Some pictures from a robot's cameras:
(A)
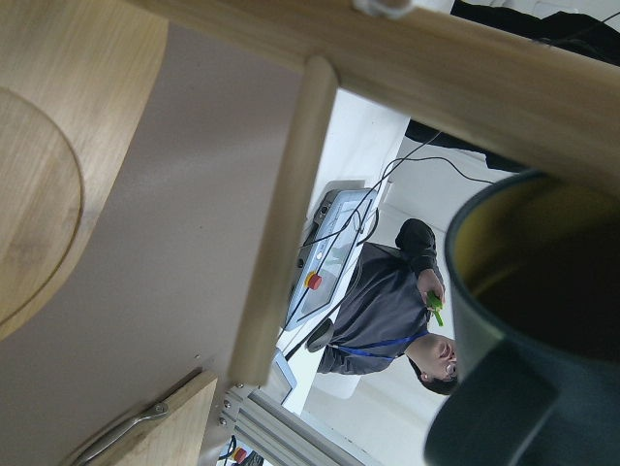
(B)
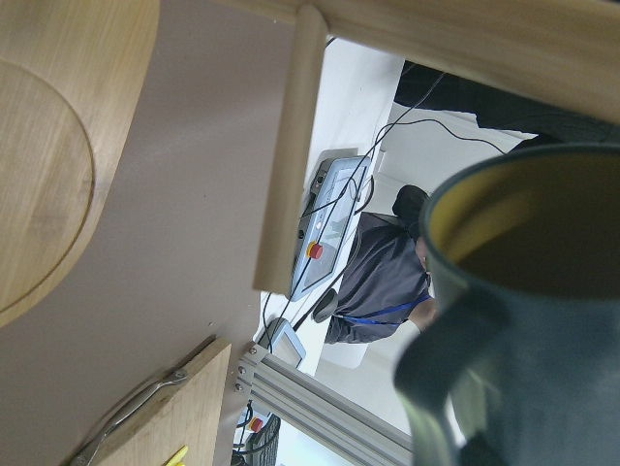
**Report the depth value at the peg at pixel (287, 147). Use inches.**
Around 5.0 inches.

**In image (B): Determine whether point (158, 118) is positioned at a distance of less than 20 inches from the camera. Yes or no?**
Yes.

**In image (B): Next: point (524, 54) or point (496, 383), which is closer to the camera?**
Point (524, 54).

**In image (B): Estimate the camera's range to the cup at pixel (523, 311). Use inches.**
Around 5.4 inches.

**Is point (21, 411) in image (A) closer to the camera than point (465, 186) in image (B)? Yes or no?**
No.

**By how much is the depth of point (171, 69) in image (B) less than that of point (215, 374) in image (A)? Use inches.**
7.3 inches.

